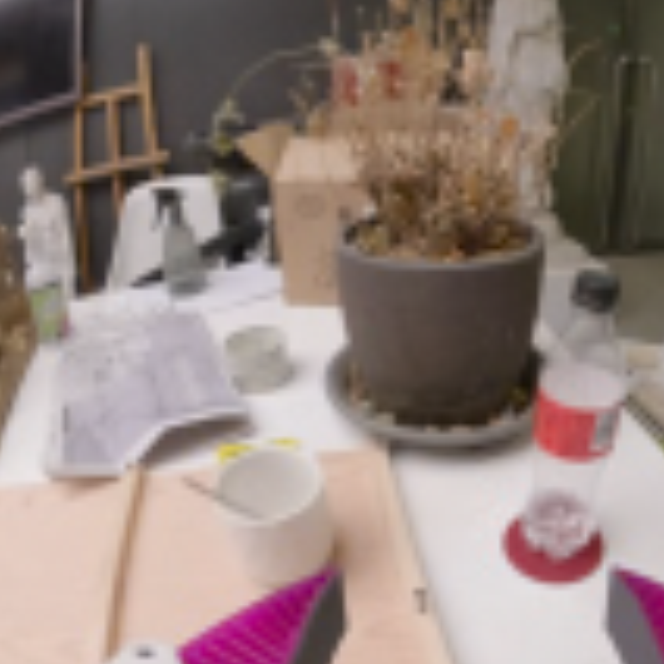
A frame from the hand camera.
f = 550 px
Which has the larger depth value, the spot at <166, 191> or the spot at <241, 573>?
spot at <166, 191>

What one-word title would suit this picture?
Workspace

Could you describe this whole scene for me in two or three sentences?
A cluttered white table holds a large grey pot of dried plants, a clear bottle with a red label, a white cup, some papers and a cardboard box. Behind it are a white chair and a wooden easel against a dark wall. Parts of a purple and grey gripper show at the bottom edge.

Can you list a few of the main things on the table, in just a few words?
Potted dried plant, bottles, cup, cardboard box, papers

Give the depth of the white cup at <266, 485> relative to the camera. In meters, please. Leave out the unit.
0.456

